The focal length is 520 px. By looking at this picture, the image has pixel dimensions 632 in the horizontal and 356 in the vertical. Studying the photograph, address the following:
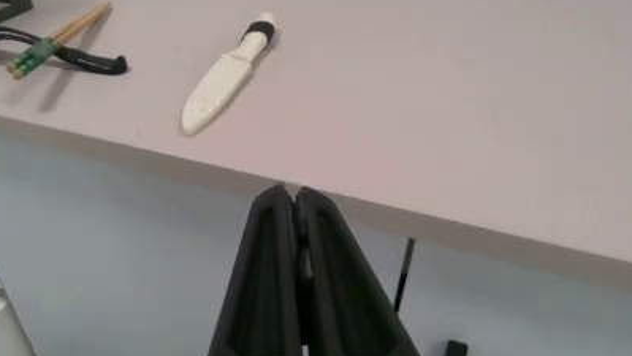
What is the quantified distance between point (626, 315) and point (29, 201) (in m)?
0.415

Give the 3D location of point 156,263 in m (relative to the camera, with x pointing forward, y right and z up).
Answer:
(0.385, -0.126, -0.067)

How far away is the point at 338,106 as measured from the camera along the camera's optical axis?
356 mm

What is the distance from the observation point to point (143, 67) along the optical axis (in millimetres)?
402

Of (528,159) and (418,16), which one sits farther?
(418,16)

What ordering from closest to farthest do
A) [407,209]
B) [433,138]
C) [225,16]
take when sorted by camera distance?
1. [407,209]
2. [433,138]
3. [225,16]

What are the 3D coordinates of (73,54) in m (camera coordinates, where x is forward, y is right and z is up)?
(0.391, -0.191, 0.097)

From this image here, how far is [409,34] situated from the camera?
482 mm

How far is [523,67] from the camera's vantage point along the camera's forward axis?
42.8 centimetres

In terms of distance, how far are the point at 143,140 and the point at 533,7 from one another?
0.441 m

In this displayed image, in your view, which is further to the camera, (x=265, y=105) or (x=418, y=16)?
(x=418, y=16)

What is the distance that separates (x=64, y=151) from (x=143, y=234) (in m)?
0.085

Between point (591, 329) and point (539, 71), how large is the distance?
0.209m

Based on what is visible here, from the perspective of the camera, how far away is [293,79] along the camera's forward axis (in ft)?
1.279

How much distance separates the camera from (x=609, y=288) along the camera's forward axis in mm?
272

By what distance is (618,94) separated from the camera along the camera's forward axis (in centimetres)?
39.3

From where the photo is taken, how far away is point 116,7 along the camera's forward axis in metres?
0.530

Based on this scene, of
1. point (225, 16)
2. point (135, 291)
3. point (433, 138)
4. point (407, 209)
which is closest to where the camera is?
point (407, 209)

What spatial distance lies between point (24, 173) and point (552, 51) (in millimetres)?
440

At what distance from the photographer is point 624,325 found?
0.281 metres

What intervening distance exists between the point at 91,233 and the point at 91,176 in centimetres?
6.3

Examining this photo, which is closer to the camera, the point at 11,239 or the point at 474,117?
the point at 474,117

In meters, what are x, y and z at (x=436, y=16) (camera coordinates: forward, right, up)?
(0.528, 0.113, 0.156)
